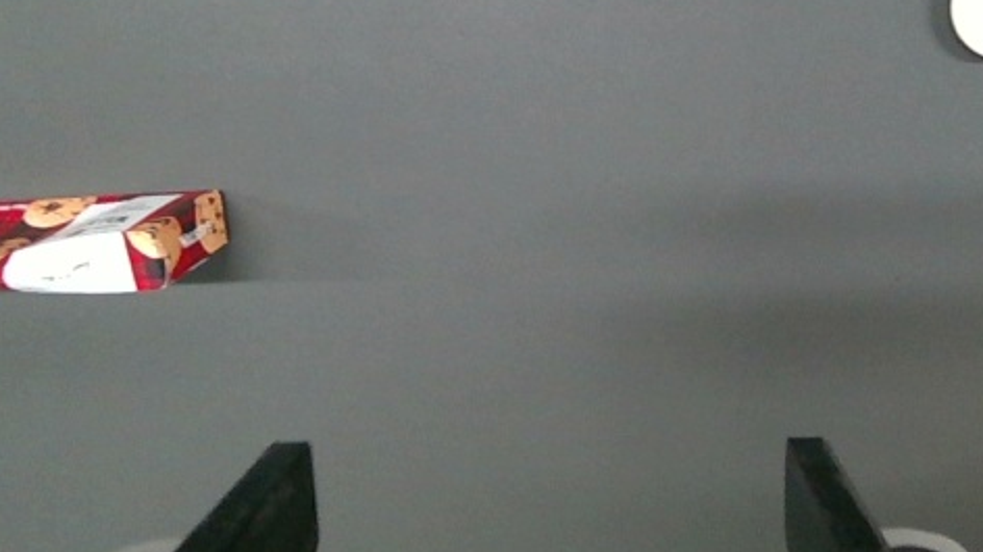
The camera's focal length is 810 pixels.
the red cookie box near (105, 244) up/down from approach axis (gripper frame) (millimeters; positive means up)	-40
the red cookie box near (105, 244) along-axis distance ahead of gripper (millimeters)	331
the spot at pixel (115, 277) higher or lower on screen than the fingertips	higher
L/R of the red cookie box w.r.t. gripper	left
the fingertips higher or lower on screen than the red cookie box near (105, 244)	lower
